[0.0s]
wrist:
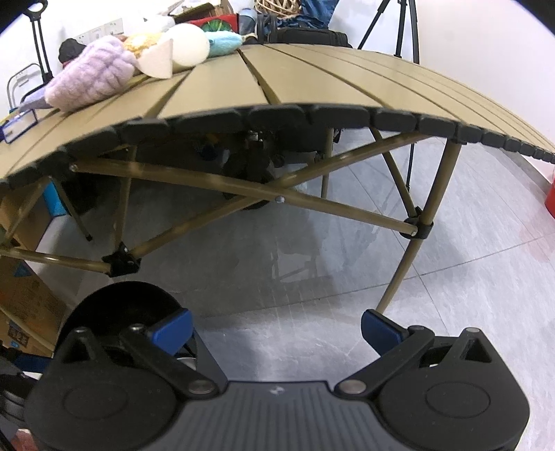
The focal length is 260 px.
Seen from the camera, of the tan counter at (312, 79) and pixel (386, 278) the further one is pixel (386, 278).
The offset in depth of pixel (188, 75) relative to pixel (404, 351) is 0.109 m.
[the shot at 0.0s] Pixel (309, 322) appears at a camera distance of 0.557 m.
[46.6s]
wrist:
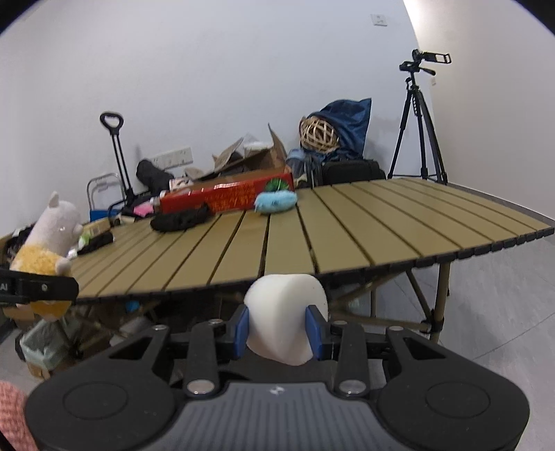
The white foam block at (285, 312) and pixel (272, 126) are 1.280 m apart.
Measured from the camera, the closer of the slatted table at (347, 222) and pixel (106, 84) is the slatted table at (347, 222).
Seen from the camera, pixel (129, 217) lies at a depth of 0.915 m.
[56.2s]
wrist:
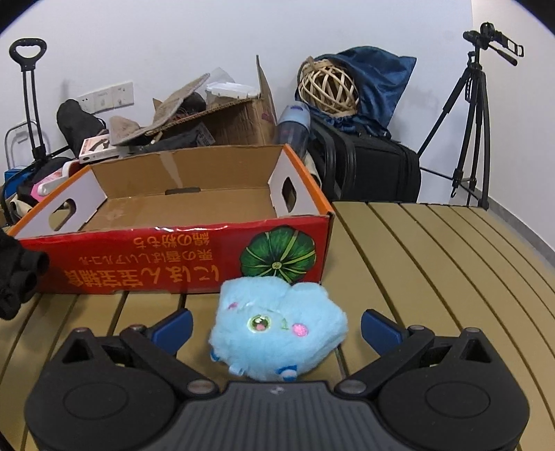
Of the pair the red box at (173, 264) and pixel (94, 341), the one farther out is the red box at (173, 264).
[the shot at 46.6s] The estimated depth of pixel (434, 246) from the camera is 0.265 m.
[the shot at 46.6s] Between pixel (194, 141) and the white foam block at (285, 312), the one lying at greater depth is pixel (194, 141).
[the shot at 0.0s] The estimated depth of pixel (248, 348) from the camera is 0.517 m.
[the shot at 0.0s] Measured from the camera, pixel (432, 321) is 0.541 m away.
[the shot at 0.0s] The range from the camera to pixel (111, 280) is 0.627 m.
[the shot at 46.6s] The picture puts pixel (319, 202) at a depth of 0.551 m.
